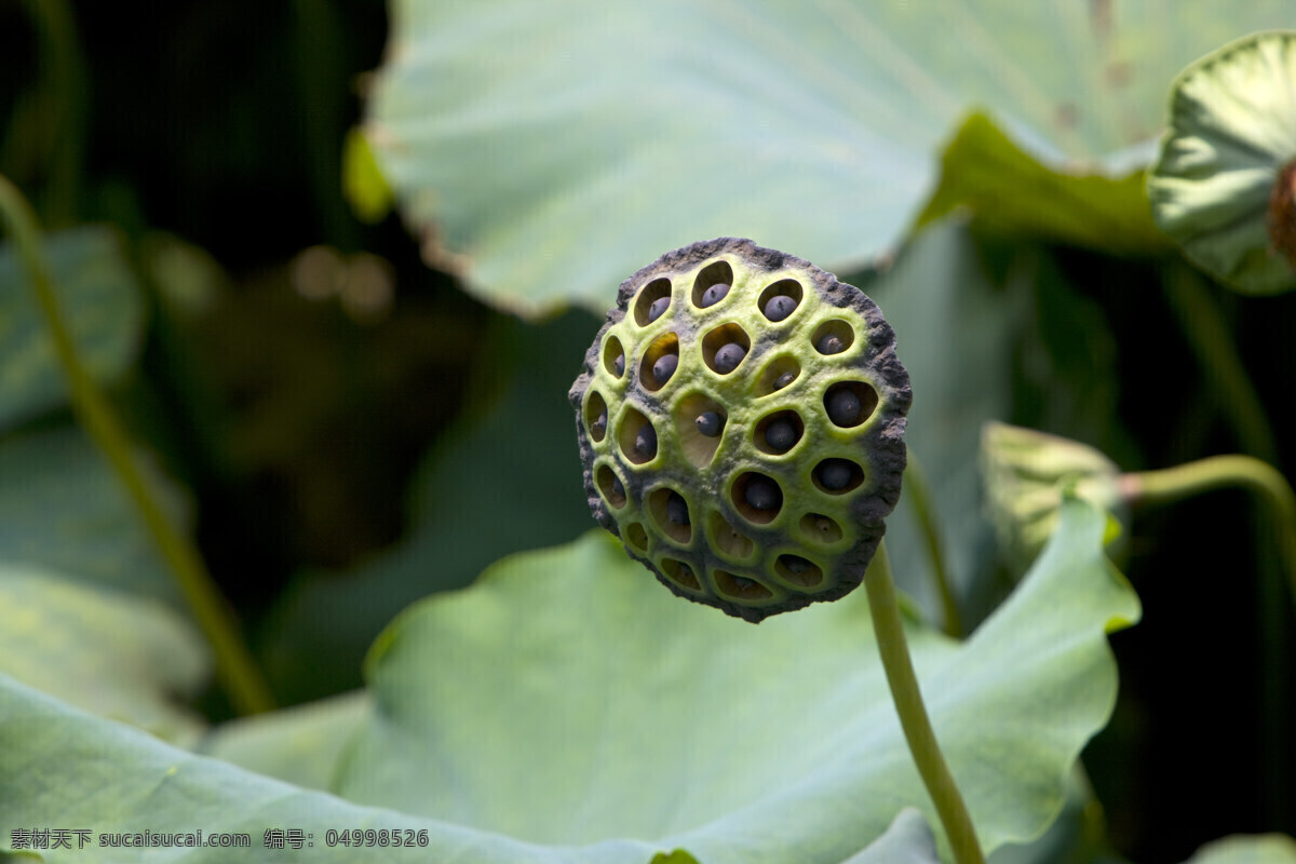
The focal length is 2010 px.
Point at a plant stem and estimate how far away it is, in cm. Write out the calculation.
Pixel: (1219, 361)
Edges: (1173, 267), (1271, 461)
Apparent span = √((1271 - 1173)² + (461 - 267)²) = 217 px
Real span ≈ 8.8 cm
Depth = focal length · real span / apparent span = 2010 · 8.8 / 217 = 81.5 cm
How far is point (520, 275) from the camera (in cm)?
77.0
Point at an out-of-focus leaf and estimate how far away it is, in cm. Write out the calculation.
Pixel: (948, 395)
Edges: (937, 617), (948, 220)
Apparent span = √((948 - 937)² + (617 - 220)²) = 397 px
Real span ≈ 16.7 cm
Depth = focal length · real span / apparent span = 2010 · 16.7 / 397 = 84.6 cm
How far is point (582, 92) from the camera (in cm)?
82.3
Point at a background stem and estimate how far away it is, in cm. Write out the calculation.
Pixel: (932, 543)
Edges: (909, 448), (958, 637)
Apparent span = √((958 - 909)² + (637 - 448)²) = 195 px
Real span ≈ 7.1 cm
Depth = focal length · real span / apparent span = 2010 · 7.1 / 195 = 73.2 cm
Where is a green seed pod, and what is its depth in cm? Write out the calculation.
Pixel: (743, 427)
Edges: (704, 242), (784, 610)
Apparent span = √((784 - 704)² + (610 - 242)²) = 377 px
Real span ≈ 8.4 cm
Depth = focal length · real span / apparent span = 2010 · 8.4 / 377 = 44.8 cm
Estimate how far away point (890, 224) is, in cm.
71.2
